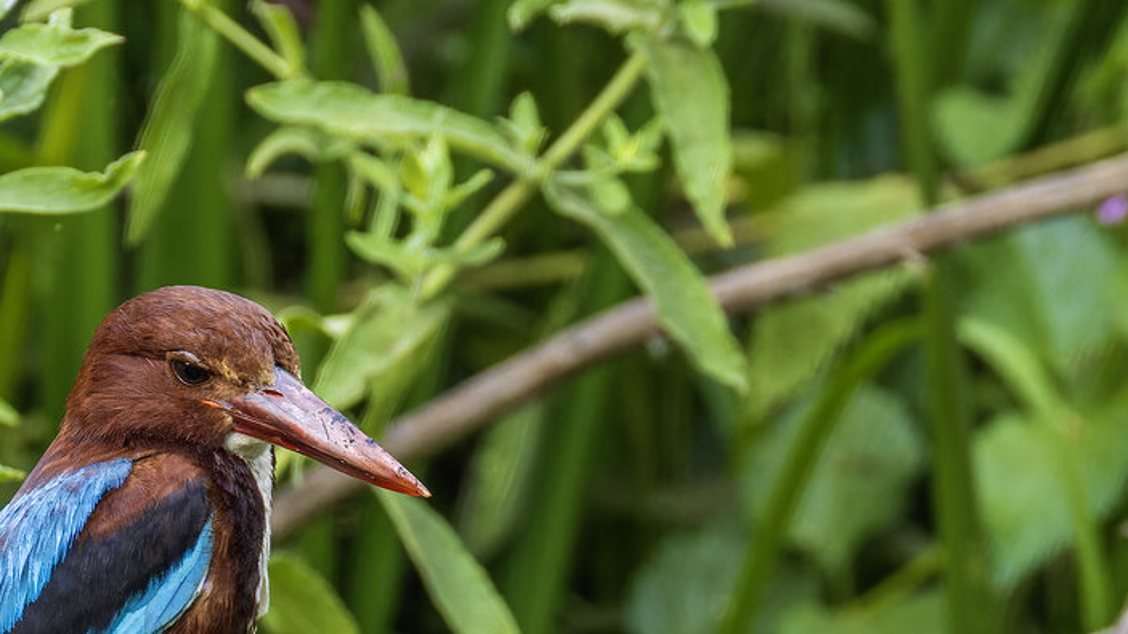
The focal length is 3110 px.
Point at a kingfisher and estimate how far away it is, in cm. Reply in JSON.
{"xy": [93, 604], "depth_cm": 81.6}
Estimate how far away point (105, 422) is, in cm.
85.8
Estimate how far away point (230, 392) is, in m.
0.817
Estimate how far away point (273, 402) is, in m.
0.807
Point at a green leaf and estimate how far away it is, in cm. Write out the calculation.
Location: (384, 117)
Edge pixels: (249, 90), (530, 158)
Span in the image = √((530 − 249)² + (158 − 90)²) = 289 px
True span ≈ 9.1 cm
Depth = focal length × true span / span in the image = 3110 × 9.1 / 289 = 97.9 cm
